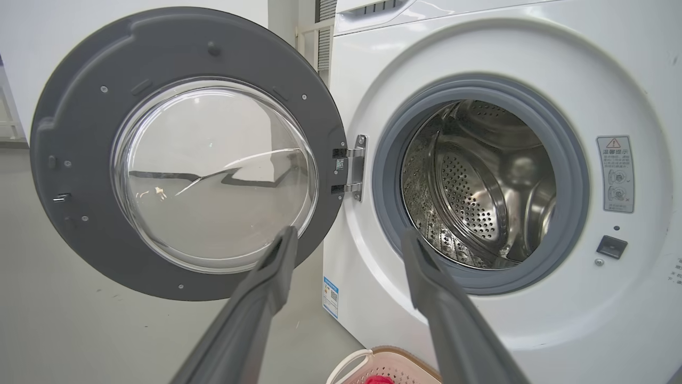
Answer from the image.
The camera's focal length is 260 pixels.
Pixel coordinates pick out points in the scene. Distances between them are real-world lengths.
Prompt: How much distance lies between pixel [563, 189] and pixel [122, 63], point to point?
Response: About 56.6 cm.

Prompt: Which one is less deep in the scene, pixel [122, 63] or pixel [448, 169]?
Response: Pixel [122, 63].

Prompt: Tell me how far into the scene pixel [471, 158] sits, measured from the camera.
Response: About 73.7 cm.

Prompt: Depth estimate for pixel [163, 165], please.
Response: About 36.1 cm.

